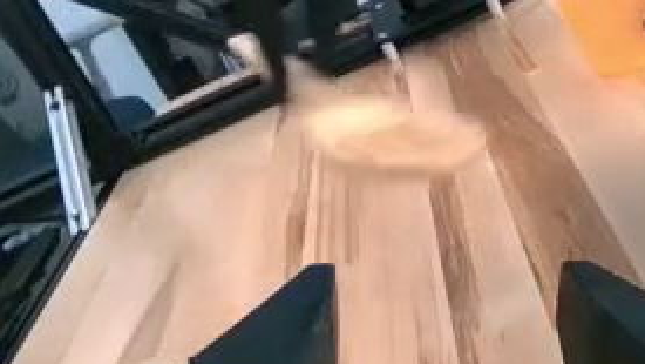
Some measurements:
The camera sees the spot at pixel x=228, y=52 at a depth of 78.2 centimeters.
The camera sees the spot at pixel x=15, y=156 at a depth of 280.6 centimeters.
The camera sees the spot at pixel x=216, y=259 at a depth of 54.6 centimeters.
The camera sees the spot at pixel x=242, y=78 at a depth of 83.9 centimeters.
